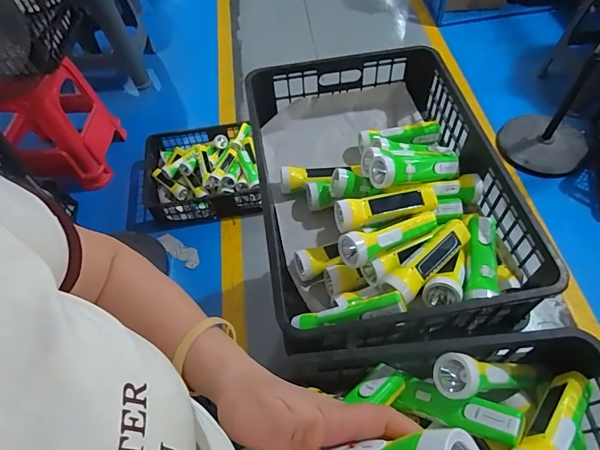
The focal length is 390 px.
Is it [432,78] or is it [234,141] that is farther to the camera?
[234,141]

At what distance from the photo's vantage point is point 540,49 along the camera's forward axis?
227.8 centimetres

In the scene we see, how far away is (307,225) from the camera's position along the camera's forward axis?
78.3 cm

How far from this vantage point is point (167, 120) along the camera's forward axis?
2317mm

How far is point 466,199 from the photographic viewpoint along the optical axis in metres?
0.725

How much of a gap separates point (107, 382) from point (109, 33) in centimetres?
250.8

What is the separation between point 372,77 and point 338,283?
0.521 metres

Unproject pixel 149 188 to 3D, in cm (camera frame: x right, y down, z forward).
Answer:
(-65.5, -15.3, 175.5)

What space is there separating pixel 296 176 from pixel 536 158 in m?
1.486

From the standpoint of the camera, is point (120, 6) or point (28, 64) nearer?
point (28, 64)

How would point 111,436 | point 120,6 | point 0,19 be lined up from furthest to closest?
point 120,6 → point 0,19 → point 111,436

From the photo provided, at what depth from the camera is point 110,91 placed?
89.87 inches

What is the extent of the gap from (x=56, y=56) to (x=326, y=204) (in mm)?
1223

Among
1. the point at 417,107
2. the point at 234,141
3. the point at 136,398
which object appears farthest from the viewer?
the point at 234,141

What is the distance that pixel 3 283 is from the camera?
0.174 metres

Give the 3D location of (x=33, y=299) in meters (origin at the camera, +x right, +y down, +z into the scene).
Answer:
(-0.120, 0.034, 0.179)

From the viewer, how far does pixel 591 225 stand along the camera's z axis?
1.617 m

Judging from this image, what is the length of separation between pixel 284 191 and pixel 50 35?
117.0 cm

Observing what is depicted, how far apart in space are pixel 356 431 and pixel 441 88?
2.656 feet

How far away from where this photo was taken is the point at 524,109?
7.002 feet

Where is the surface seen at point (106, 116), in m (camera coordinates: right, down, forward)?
(-0.921, -0.512, 1.953)

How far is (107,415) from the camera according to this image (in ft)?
0.559
